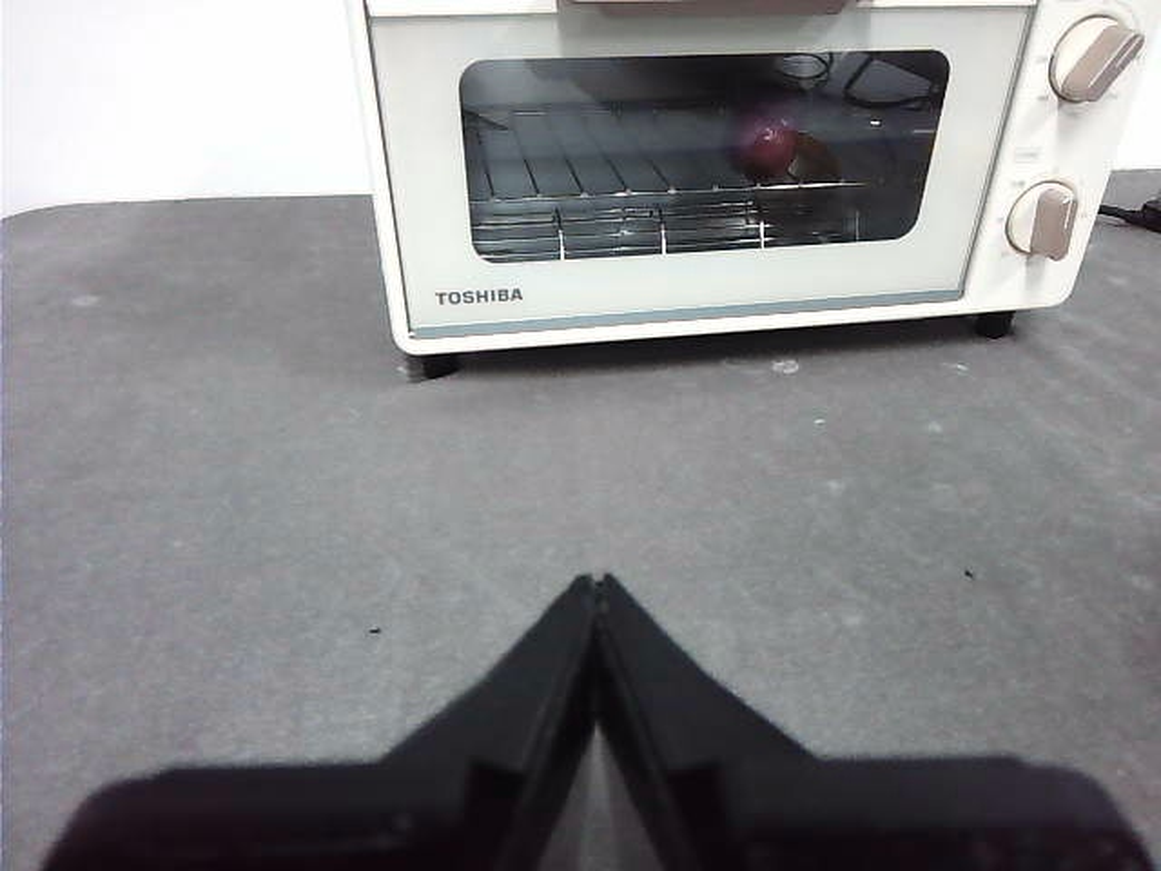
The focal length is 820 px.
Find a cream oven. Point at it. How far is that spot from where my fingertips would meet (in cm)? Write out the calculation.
Where the fingertips would meet: pixel (601, 634), depth ≈ 12.3 cm
Cream oven: pixel (946, 173), depth ≈ 39.8 cm
Ahead = object depth − fingertip depth = 39.8 − 12.3 = 27.5 cm
Right of the fingertips ≈ 16.8 cm
Down from the fingertips ≈ -15.6 cm
Straight-line distance = √(ahead² + right² + down²) = √(27.5² + 16.8² + (-15.6)²) = 35.8 cm
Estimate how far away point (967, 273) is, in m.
0.432
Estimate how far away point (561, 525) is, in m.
0.335
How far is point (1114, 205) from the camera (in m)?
0.694
